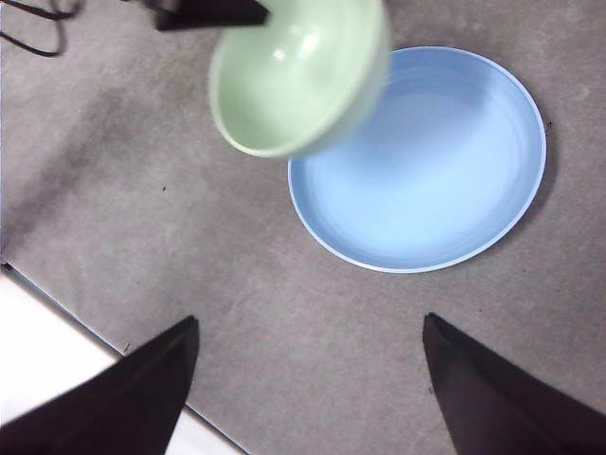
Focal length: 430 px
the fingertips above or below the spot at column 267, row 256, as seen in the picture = below
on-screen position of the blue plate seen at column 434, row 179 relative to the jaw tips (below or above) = above
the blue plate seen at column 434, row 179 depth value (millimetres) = 349
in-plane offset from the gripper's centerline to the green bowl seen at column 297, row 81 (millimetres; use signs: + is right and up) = -10, 57
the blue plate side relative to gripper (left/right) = right
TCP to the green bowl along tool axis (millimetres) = 239
